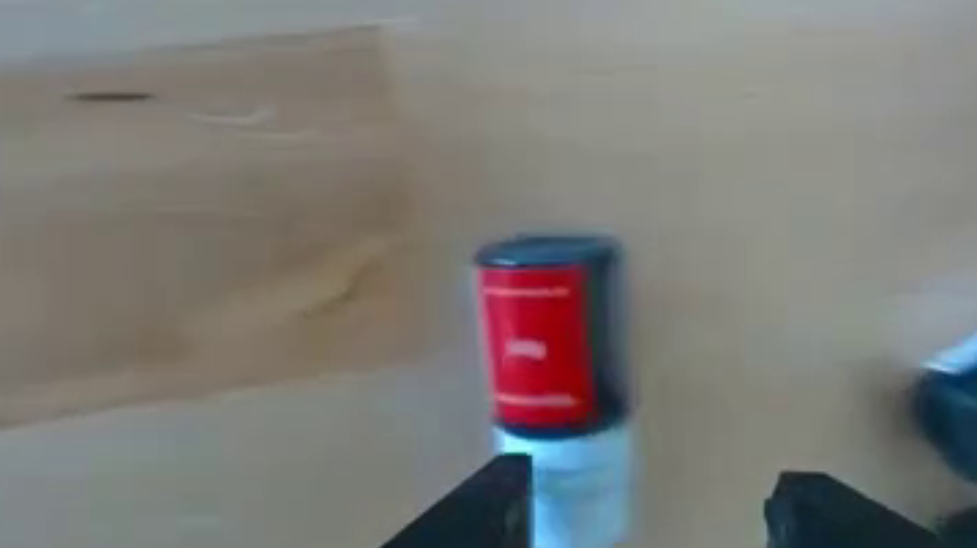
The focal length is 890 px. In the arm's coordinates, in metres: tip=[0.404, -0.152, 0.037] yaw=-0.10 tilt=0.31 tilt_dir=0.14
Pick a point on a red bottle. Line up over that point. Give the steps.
Red bottle: at (547, 402)
Going straight down, the gripper lands at: (626, 462)
Gap right in the picture ≈ -0.011 m
Gap up in the picture ≈ 0.010 m
Picture right, in the arm's axes = (cos(yaw), sin(yaw)) = (cos(-0.10), sin(-0.10)) = (0.995, -0.100)
Picture up, in the arm's axes = (-sin(yaw), cos(yaw)) = (0.100, 0.995)
Move = gap right × picture right + gap up × picture up = -0.011 × (0.995, -0.100) + 0.010 × (0.100, 0.995) = (-0.010, 0.011) m
New position = tip + move = (0.404, -0.152) + (-0.010, 0.011) = (0.394, -0.141) m
Distance to move = √((-0.010)² + 0.011²) = 0.015 m
Lined up before the move (within 0.02 m)? 0.015 < 0.02, so yes
